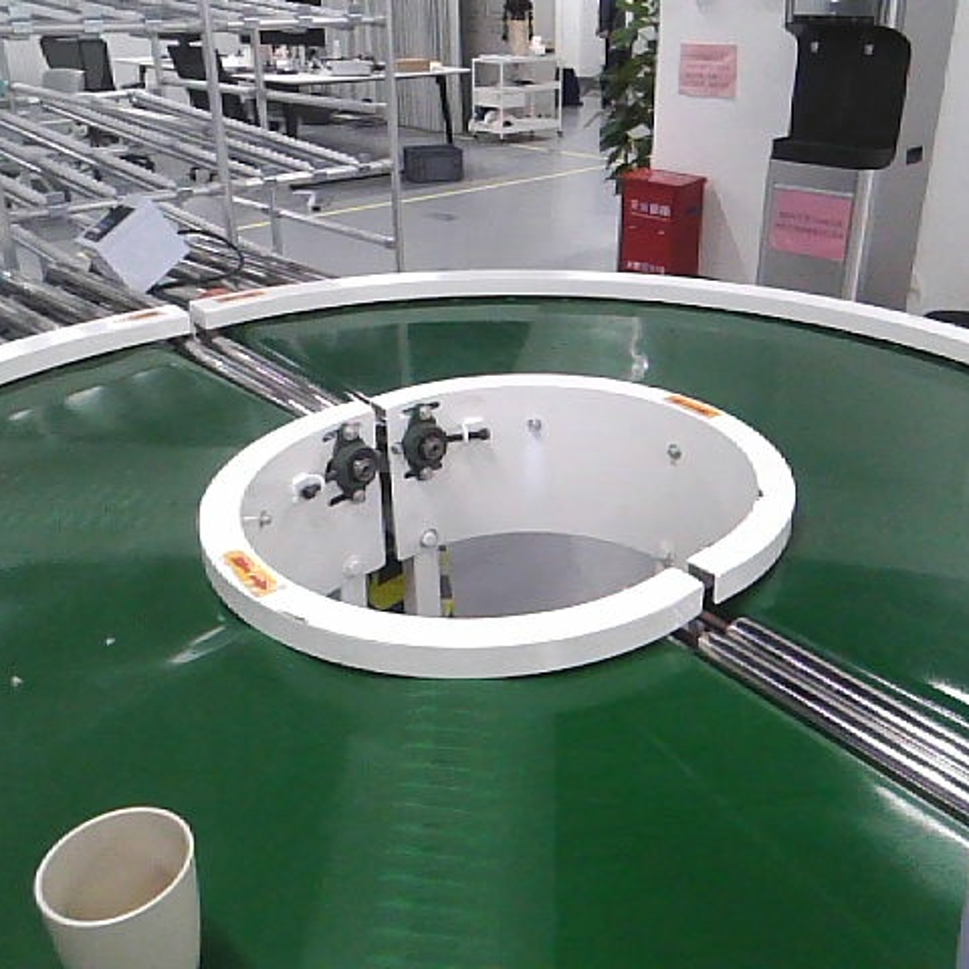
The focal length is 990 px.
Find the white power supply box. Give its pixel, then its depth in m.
(140, 241), 2.005 m
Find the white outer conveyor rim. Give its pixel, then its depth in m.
(634, 295), 1.795 m
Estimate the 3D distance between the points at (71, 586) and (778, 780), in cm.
68.3
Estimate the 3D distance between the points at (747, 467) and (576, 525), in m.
0.34
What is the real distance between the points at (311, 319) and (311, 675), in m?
1.03
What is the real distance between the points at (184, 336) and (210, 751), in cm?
104.1
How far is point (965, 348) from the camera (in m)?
1.51
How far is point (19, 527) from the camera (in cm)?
105.8
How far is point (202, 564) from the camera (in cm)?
97.5
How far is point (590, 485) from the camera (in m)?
1.38
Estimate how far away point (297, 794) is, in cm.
71.6
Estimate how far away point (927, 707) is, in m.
0.82
